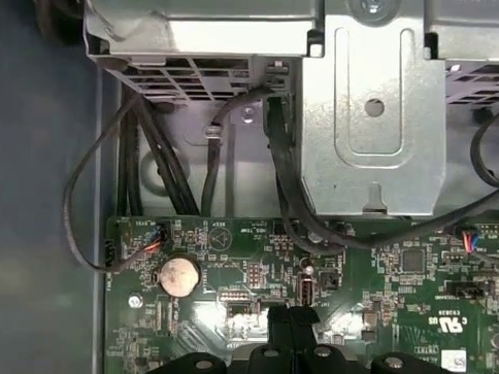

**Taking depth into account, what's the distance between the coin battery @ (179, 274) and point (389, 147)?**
Straight line: 12.7 centimetres.

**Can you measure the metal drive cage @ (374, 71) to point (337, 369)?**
approx 9.1 centimetres

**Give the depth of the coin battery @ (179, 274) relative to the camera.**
21.2 centimetres or so.

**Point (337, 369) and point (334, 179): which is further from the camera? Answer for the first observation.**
Point (334, 179) is further.

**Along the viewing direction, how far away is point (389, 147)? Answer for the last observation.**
Point (389, 147) sits about 13.3 centimetres away.

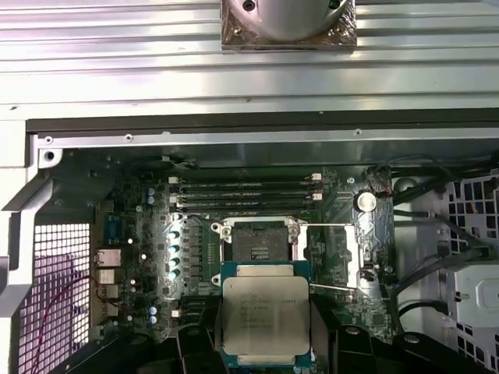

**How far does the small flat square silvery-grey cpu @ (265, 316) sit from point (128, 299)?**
Roughly 22.2 centimetres in a straight line.

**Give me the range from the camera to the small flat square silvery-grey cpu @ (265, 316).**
Estimated at 15.4 centimetres.

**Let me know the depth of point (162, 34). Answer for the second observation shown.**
About 37.4 centimetres from the camera.

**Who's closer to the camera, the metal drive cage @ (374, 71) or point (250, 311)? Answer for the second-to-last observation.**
The metal drive cage @ (374, 71) is nearer.

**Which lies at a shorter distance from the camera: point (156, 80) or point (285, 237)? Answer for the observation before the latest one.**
That's point (156, 80).

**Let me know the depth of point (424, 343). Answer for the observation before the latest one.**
The depth is 21.6 centimetres.

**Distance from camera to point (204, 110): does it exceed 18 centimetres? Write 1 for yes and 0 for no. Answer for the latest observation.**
1

